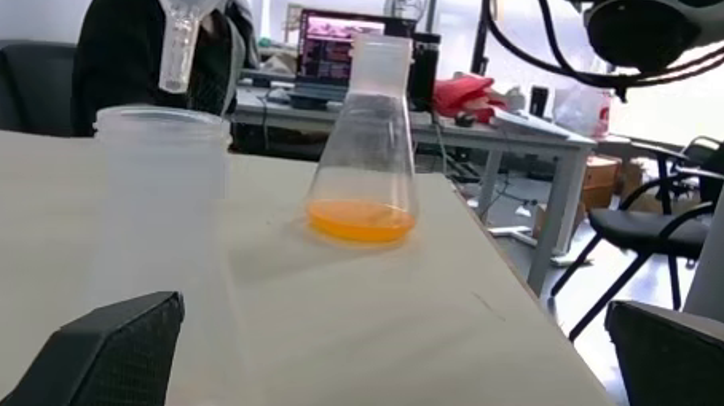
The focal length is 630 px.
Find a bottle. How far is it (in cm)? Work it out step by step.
Pixel: (362, 199)
Endpoints: (362, 35), (362, 241)
Span in pixels = 241 - 35 = 206 px
Real span ≈ 16.1 cm
Depth = focal length * real span / span in pixels = 630 * 16.1 / 206 = 49.2 cm
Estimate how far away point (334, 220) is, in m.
0.521
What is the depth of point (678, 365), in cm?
8.1
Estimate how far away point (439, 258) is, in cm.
52.3
